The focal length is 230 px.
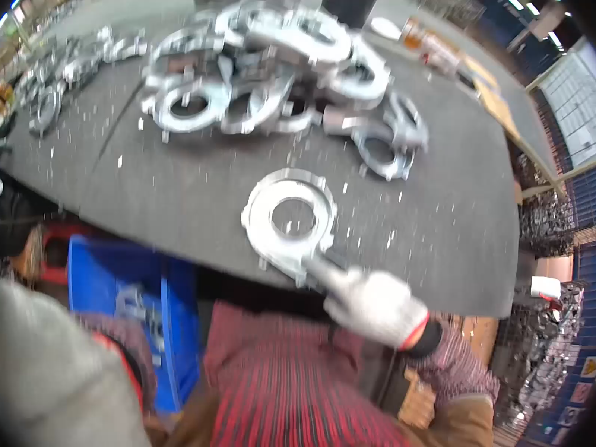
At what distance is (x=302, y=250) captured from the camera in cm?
39.4

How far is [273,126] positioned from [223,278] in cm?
38.7

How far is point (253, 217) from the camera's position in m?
0.388

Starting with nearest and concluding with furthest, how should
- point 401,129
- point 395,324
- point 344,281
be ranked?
point 395,324 → point 344,281 → point 401,129

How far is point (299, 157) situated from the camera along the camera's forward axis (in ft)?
1.420

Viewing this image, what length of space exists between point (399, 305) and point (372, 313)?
3.6cm

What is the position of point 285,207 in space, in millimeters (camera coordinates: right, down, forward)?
(-22, -29, 403)

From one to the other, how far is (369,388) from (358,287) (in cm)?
121.1

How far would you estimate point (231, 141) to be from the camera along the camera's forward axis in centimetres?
41.4

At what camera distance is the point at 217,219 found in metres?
0.390

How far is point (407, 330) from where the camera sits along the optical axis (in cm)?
23.5

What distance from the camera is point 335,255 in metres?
0.392

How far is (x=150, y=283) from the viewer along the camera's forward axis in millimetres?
725

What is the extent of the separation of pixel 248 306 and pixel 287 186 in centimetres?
30.9

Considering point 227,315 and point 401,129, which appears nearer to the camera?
point 401,129

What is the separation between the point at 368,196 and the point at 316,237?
13.5cm

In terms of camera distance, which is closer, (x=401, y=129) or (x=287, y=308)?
(x=401, y=129)

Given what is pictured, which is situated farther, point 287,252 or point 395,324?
point 287,252

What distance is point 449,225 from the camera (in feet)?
1.510

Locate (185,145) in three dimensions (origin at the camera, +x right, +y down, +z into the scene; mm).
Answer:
(-224, -157, 402)

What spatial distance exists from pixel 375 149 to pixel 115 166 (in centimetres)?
58.6

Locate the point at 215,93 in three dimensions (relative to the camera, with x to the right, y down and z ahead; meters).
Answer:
(-0.161, -0.261, 0.384)

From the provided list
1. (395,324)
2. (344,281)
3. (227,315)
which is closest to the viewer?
(395,324)
